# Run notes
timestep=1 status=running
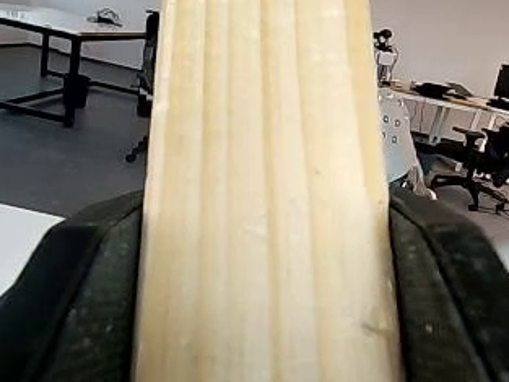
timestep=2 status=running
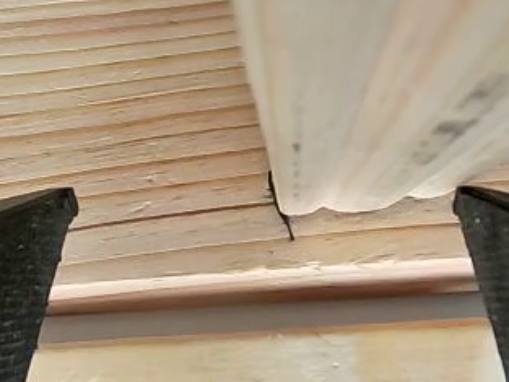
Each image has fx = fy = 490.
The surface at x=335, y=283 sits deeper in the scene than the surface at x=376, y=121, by 3.8 centimeters.
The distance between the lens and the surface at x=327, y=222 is 11.1 centimeters.
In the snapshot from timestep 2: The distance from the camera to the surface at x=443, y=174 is 9.8 centimeters.
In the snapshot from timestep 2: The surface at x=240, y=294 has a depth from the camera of 11.4 centimeters.
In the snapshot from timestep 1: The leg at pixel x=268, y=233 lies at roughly 7.9 centimeters from the camera.
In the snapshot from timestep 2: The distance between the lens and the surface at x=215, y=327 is 11.8 centimeters.
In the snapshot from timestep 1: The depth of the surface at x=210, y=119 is 8.6 centimeters.
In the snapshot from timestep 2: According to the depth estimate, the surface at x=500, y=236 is 8.1 centimeters from the camera.
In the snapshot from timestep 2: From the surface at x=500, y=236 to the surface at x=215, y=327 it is 6.7 centimeters.
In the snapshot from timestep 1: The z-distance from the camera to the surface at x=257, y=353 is 7.3 centimeters.
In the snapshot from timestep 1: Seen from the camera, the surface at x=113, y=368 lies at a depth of 6.9 centimeters.
